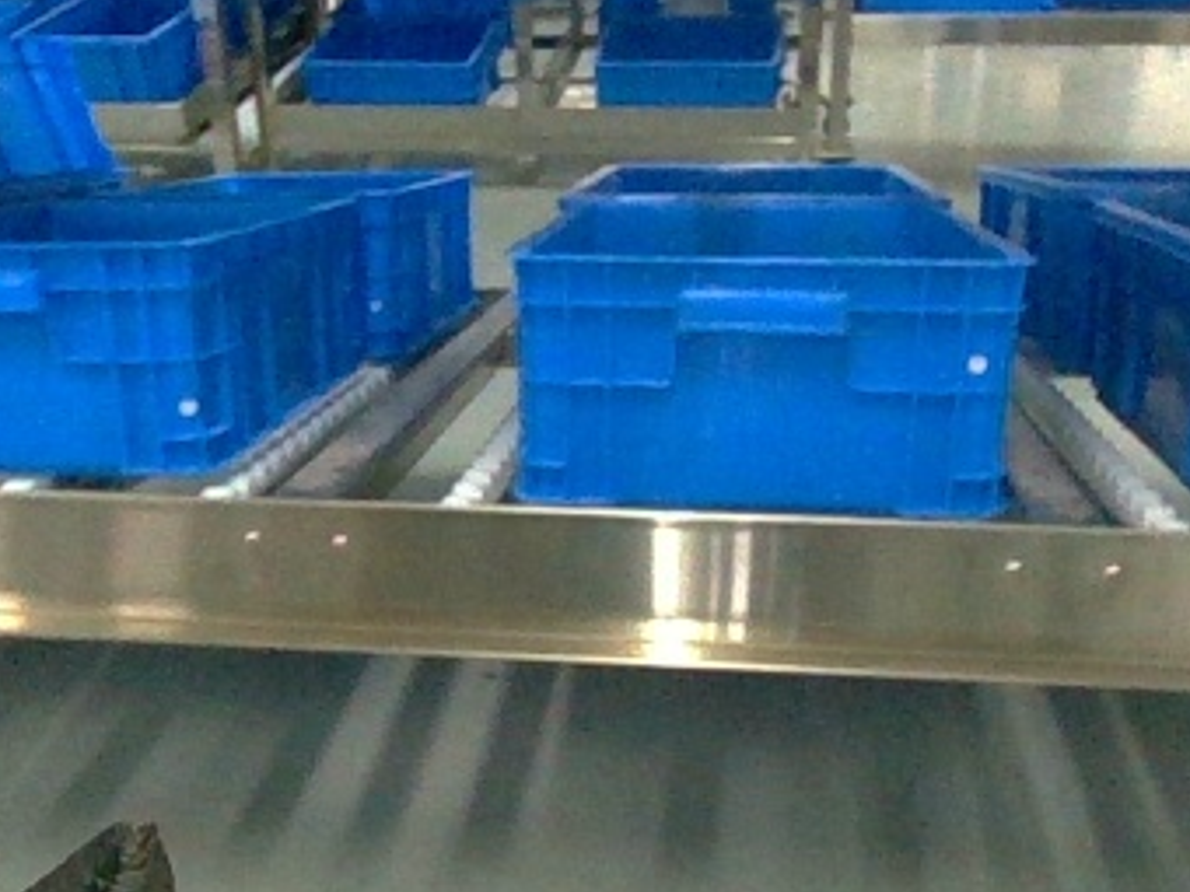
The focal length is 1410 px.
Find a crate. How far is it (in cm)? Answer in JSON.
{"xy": [726, 351], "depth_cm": 87.6}
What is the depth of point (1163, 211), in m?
1.230
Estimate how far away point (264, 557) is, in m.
0.855
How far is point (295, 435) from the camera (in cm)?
114.0
